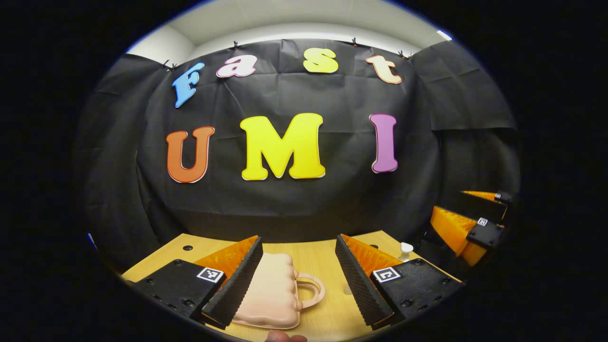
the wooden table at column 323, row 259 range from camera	41.7 cm.
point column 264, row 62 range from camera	48.7 cm.
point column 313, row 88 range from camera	51.3 cm.
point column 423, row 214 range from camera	57.2 cm.
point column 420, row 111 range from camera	53.1 cm.
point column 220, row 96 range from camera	48.3 cm.
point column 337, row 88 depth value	52.1 cm.
